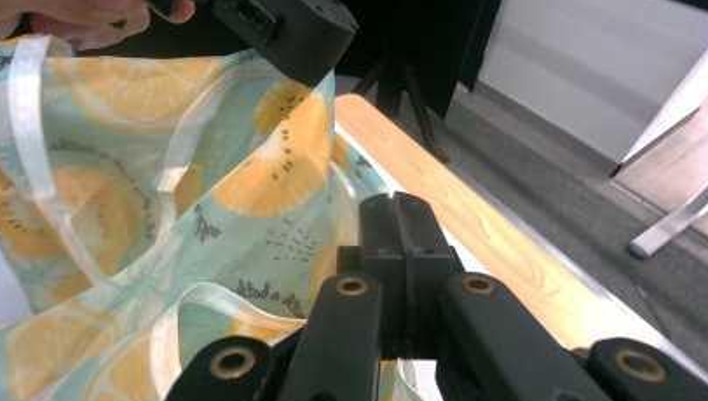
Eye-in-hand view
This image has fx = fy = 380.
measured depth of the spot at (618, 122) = 1.46 m
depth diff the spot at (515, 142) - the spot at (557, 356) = 1.65 m
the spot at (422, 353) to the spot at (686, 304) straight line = 1.56 m
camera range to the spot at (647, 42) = 1.28 m
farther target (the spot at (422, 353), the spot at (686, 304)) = the spot at (686, 304)
